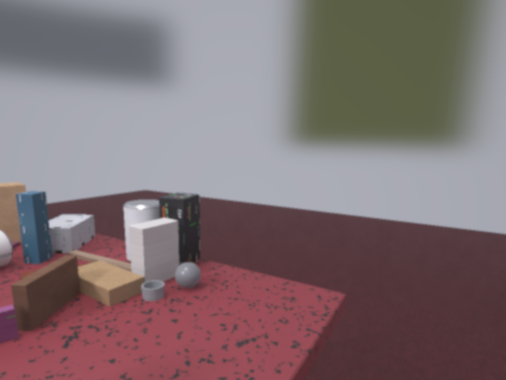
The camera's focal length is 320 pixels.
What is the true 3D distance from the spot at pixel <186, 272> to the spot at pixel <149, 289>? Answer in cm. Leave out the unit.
5.9
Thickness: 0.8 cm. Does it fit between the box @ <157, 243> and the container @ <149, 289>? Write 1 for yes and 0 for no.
1
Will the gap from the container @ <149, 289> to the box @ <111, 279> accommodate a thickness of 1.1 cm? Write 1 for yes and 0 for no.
0
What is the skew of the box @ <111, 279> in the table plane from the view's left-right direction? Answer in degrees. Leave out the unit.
33
